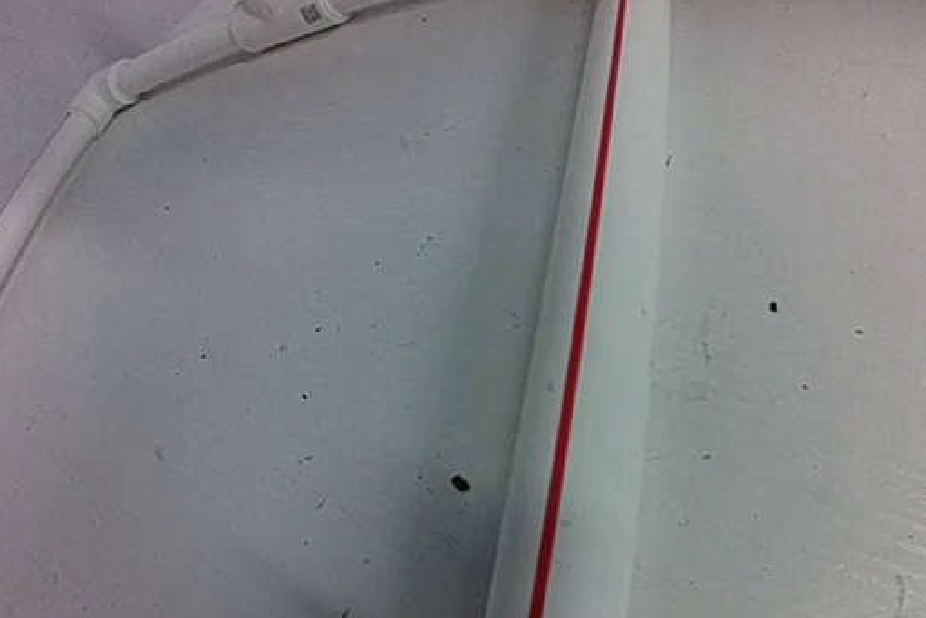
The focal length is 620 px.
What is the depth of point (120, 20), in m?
0.391
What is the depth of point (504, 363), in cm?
13.4
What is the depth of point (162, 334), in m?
0.176
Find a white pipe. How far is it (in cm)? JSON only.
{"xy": [589, 569], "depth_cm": 10.5}
